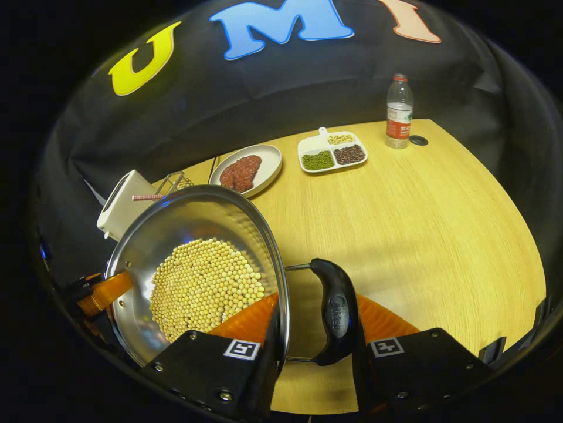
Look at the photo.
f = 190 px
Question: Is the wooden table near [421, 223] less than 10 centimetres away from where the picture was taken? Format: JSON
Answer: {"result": false}

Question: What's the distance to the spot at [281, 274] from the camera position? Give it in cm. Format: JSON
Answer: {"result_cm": 11.3}

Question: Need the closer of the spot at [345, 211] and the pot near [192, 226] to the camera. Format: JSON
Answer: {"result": "pot near [192, 226]"}

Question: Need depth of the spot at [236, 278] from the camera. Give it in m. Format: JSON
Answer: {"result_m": 0.187}

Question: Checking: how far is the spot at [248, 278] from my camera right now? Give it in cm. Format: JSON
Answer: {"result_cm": 18.4}

